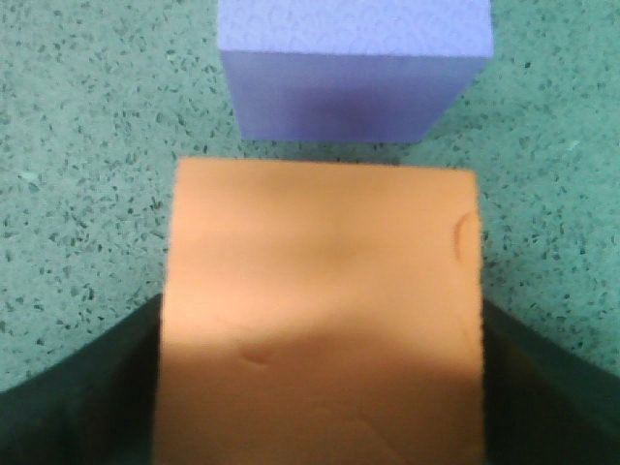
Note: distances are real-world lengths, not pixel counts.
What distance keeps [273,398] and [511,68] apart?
14.6cm

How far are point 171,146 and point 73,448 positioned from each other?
109mm

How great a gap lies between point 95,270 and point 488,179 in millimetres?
134

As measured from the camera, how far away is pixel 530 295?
15.7 cm

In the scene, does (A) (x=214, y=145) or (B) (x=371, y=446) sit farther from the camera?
(A) (x=214, y=145)

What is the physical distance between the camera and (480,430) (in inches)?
3.32

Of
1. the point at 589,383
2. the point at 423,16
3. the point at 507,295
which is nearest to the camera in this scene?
the point at 589,383

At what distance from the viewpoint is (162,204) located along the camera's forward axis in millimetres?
158

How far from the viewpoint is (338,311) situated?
8.6 centimetres

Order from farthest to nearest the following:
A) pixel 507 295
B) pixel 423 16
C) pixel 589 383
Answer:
pixel 507 295 > pixel 423 16 > pixel 589 383

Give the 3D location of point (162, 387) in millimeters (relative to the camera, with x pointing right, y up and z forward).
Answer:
(-26, -30, 83)

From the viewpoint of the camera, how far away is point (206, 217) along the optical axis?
0.088 metres

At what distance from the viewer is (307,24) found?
10.6 centimetres

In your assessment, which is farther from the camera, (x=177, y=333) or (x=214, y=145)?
(x=214, y=145)

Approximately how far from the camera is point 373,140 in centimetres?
16.3

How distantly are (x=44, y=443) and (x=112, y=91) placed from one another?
0.422 ft

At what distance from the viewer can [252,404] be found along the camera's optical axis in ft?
0.270

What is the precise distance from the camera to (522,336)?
0.087 m

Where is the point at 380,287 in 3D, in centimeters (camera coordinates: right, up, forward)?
(1.3, -1.4, 8.7)

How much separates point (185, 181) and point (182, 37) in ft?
0.329

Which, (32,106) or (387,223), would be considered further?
(32,106)

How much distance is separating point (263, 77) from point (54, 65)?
0.093 meters

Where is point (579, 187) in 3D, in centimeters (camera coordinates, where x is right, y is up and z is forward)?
(9.3, 0.8, 16.5)
